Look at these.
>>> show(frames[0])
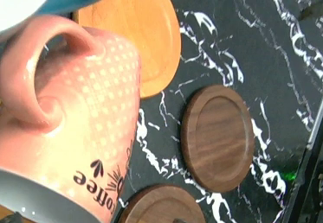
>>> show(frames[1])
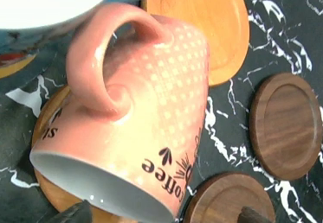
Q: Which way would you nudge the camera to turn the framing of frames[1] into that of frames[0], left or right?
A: Right.
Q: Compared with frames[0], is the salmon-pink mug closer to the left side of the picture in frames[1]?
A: No.
